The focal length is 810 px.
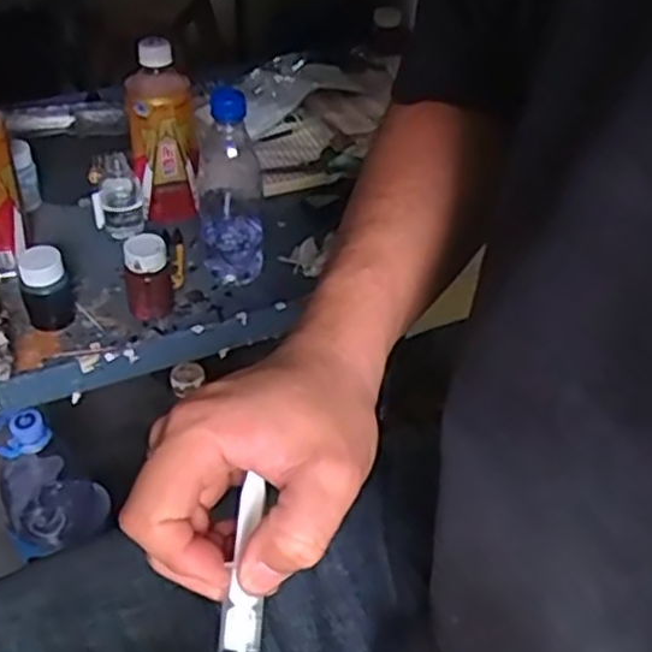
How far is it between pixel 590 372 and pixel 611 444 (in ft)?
0.09

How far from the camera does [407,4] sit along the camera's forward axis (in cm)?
114.1

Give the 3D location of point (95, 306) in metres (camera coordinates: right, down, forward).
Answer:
(-0.213, -0.018, 0.737)

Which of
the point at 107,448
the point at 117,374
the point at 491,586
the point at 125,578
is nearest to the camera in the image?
the point at 491,586

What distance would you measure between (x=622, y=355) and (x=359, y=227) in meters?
0.17

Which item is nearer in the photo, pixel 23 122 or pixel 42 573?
pixel 42 573

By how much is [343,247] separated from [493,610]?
18.5cm

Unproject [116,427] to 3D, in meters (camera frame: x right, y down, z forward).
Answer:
(-0.292, 0.141, 1.107)

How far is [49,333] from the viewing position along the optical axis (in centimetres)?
70.1

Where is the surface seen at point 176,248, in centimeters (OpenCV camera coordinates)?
(-15.2, -7.8, 81.0)

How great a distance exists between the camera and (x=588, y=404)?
291mm

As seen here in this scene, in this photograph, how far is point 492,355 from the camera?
0.31 metres

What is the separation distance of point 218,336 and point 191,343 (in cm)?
2.5

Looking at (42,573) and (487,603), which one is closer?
(487,603)

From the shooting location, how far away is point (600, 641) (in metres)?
0.28

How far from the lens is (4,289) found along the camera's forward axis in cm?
74.1

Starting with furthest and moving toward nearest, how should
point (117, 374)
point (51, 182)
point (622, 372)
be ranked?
1. point (51, 182)
2. point (117, 374)
3. point (622, 372)

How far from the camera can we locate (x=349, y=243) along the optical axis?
1.334 ft

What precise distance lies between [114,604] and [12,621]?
0.245 feet

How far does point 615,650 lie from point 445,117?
26.7 cm

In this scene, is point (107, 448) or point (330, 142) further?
point (107, 448)

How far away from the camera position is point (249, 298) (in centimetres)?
75.1

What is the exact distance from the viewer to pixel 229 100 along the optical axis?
66.9 cm
